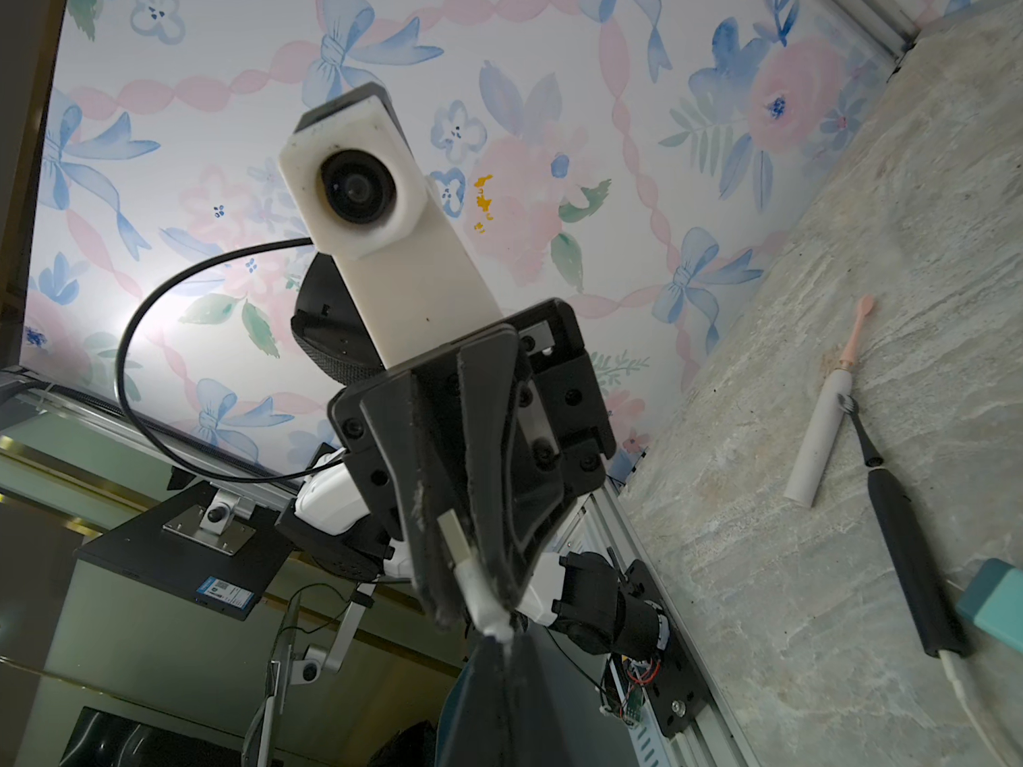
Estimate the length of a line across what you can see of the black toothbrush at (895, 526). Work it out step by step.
Physical size ~ 21.2 cm
Endpoints: (839, 394), (948, 649)
Size in pixels = sqrt((948 - 839)**2 + (649 - 394)**2) = 277 px
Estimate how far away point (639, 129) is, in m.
0.657
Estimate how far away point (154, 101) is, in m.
0.573
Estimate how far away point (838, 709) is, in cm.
35.0
